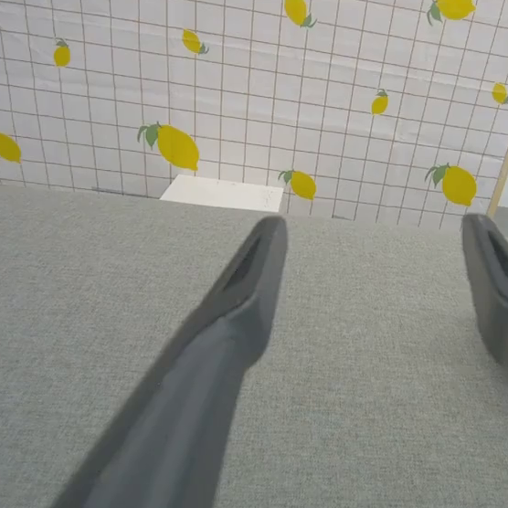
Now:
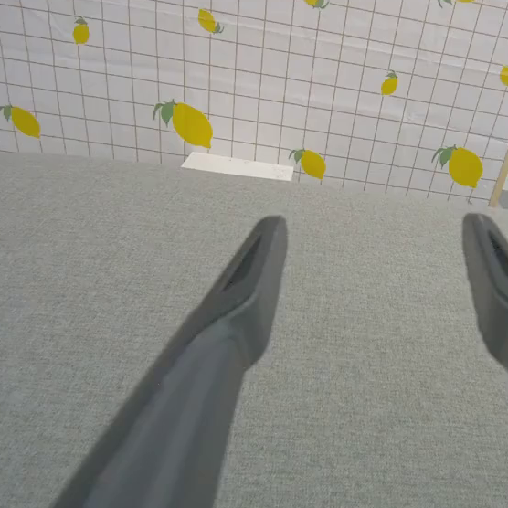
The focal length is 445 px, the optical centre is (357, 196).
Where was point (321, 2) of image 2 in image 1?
[308, 21]
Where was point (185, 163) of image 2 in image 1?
[170, 187]
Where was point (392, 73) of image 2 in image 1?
[382, 92]
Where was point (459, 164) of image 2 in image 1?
[452, 182]
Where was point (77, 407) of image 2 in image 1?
[25, 500]
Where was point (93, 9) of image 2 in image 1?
[74, 31]
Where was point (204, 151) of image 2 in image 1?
[190, 173]
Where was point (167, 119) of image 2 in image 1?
[152, 141]
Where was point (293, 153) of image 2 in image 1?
[283, 174]
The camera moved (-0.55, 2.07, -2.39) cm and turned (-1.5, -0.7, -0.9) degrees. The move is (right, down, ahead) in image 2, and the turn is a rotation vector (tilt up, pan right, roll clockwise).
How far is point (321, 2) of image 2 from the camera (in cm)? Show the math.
In image 1: (308, 21)
Lens distortion: small
With the camera's turn undone = (308, 21) rotated by (1.5, 0.7, 0.9) degrees = (316, 7)
Parallax in x = 316 - 321 = -5 px, too small to triangulate
Depth ≈ 82.2 cm
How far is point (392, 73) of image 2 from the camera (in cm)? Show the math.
In image 1: (382, 92)
Lens distortion: small
With the camera's turn undone = (382, 92) rotated by (1.5, 0.7, 0.9) degrees = (389, 80)
Parallax in y = 80 - 73 = 7 px, too small to triangulate
Depth ≈ 89.0 cm
